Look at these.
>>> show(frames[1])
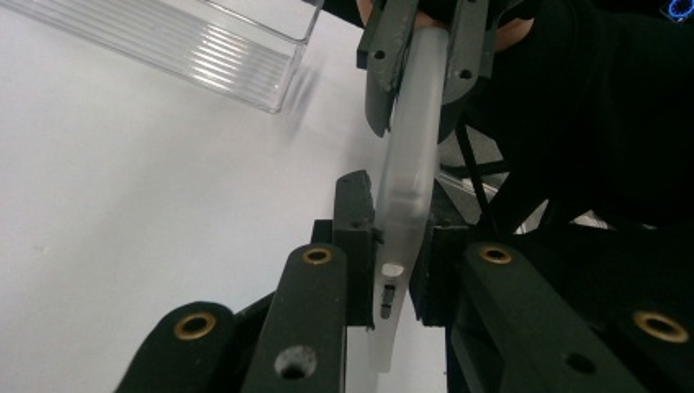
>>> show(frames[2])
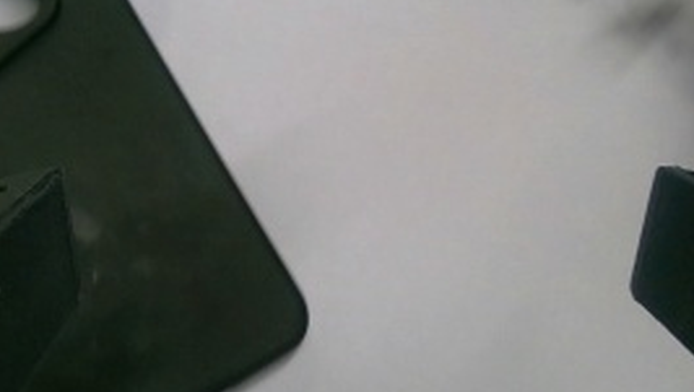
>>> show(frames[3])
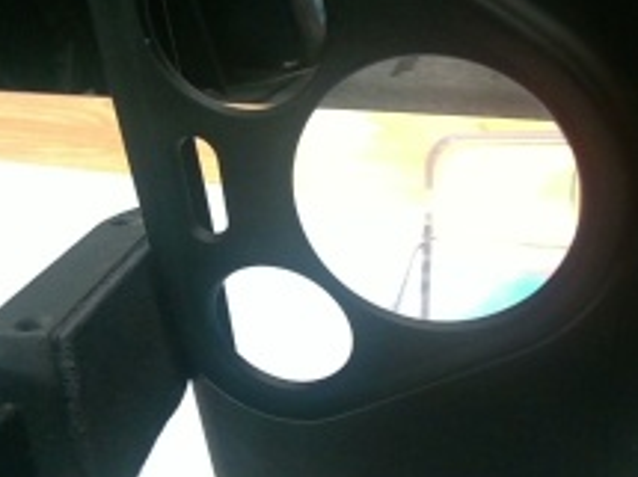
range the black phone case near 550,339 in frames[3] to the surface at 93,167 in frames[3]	45 centimetres
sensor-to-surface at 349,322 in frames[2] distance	18 centimetres
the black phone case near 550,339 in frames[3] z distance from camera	8 centimetres
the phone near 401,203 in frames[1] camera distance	8 centimetres
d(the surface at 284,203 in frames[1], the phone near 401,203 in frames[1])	20 centimetres
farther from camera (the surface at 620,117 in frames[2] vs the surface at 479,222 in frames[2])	the surface at 620,117 in frames[2]
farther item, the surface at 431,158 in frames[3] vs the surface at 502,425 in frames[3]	the surface at 431,158 in frames[3]
